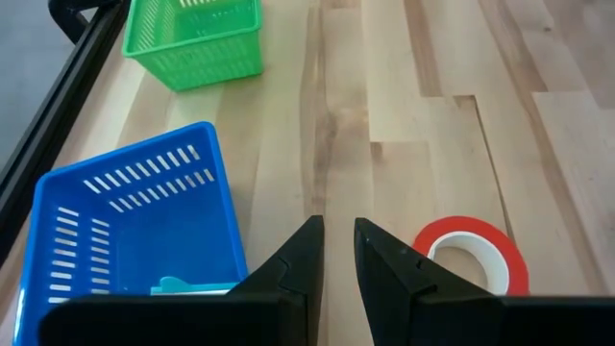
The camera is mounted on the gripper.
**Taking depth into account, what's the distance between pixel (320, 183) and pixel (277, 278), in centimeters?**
approx 17.0 centimeters

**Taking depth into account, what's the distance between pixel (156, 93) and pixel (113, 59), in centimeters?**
approx 8.2 centimeters

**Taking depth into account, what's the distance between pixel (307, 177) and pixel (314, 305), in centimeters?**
approx 16.1 centimeters

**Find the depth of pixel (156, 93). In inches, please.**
The depth is 11.6 inches.

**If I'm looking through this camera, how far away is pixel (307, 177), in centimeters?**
Somewhere near 23.6 centimeters.

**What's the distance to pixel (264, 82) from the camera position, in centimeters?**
Somewhere near 28.7 centimeters.

